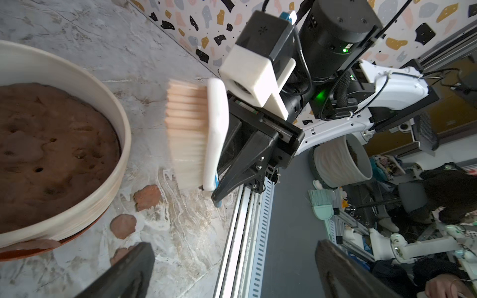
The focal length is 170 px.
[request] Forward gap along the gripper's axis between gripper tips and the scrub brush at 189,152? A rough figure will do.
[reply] 0.02m
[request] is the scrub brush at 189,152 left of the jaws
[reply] yes
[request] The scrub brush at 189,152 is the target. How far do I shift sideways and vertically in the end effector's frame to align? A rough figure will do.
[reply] left by 0.02m / up by 0.05m
